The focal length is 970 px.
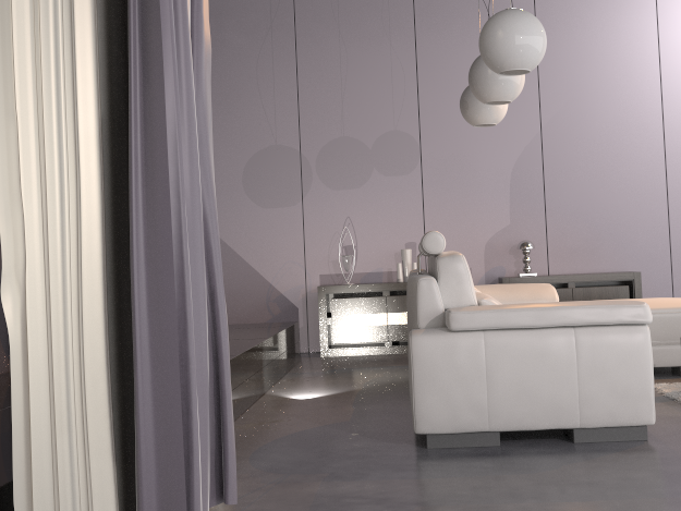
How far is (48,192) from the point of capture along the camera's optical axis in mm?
2022

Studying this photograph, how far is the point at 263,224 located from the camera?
26.4ft

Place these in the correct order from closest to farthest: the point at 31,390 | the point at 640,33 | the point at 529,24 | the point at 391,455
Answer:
the point at 31,390
the point at 391,455
the point at 529,24
the point at 640,33

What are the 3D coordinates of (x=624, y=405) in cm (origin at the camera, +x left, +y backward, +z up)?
(-109, -367, -57)

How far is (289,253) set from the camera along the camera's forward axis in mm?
8028

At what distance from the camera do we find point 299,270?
8.02m

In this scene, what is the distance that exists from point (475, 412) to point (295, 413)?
1.34 m

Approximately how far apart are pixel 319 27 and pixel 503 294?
310cm

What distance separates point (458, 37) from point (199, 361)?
602cm

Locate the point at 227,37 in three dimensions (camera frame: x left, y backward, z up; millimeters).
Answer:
(948, -8070, 1827)

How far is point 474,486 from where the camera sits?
312cm

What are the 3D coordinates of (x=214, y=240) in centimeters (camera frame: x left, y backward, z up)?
(37, -285, 5)

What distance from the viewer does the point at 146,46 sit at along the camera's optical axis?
2.26 metres

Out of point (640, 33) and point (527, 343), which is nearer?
point (527, 343)

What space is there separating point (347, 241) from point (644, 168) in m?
2.52

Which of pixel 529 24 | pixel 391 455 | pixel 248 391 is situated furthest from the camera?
pixel 248 391

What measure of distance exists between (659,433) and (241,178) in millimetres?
4907

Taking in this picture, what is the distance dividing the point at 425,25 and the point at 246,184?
6.53 ft

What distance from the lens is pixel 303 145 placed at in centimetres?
802

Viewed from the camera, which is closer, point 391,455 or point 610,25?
point 391,455

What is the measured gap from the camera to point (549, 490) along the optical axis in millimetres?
3006

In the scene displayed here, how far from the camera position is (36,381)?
1.91m

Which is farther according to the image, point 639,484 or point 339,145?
point 339,145
